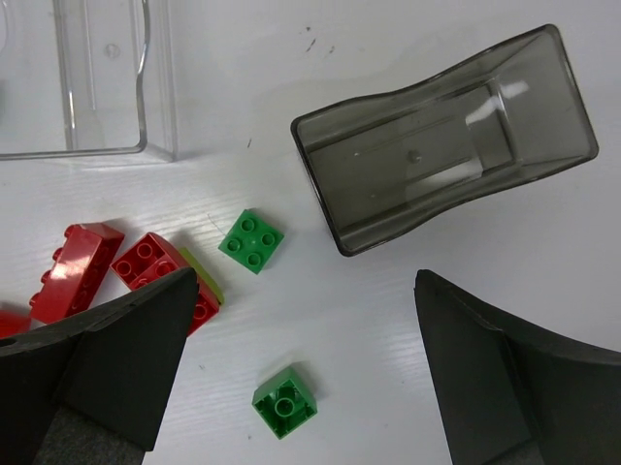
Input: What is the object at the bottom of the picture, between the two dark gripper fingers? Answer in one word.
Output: Brick
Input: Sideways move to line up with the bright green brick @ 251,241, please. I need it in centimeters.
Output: left: 3.8 centimetres
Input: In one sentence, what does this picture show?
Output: Red and green toy bricks lie on a white surface near a smoky grey tray and a clear container, with dark gripper fingers at the lower edges.
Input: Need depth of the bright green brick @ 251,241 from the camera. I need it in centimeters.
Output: roughly 24.7 centimetres
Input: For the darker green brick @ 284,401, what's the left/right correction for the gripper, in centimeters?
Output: left: 1.8 centimetres
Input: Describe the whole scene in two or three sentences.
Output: Looking down on a white surface, a smoky grey see-through tray lies at the upper right and part of a clear container shows at the upper left. Red bricks are grouped on the left with a yellow-green piece beside them, and two green bricks lie nearer the middle. Two dark gripper fingers reach in from the lower left and lower right.
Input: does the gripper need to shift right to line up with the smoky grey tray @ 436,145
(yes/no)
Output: yes
